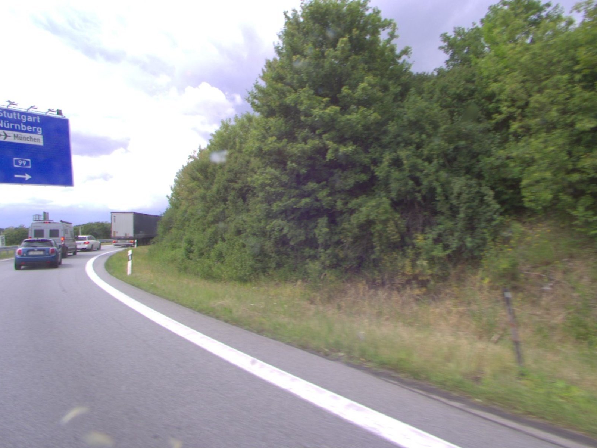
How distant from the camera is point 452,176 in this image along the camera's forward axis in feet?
30.0

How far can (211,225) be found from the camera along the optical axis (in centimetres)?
1742

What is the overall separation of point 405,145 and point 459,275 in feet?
11.6

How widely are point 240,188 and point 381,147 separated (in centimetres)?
618

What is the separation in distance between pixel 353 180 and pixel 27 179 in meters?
30.3

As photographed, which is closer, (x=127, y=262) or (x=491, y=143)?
(x=491, y=143)

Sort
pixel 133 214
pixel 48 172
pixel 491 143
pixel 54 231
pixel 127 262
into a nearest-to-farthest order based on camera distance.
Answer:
pixel 491 143
pixel 127 262
pixel 54 231
pixel 48 172
pixel 133 214

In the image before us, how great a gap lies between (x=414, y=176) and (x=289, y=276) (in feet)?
15.7

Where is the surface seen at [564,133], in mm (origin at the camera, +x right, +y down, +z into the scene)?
(5731, -1870, 7774)

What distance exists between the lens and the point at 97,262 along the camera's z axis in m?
21.3

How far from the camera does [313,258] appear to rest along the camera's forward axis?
36.1 feet

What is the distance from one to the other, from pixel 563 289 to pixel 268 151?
7881 mm

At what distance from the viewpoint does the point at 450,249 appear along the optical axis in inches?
366

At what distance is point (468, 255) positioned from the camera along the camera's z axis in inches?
331

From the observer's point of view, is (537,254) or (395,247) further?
(395,247)

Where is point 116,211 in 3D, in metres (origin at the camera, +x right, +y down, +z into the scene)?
(-21.38, -1.40, 43.72)

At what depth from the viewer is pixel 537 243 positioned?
777 centimetres

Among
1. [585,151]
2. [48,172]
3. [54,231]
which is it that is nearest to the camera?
[585,151]

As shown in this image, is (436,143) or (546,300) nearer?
(546,300)

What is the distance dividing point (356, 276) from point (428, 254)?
2318 mm

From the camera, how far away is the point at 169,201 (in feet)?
123

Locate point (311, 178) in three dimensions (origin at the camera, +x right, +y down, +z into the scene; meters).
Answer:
(0.42, -1.40, 11.70)

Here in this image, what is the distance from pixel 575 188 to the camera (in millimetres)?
8437
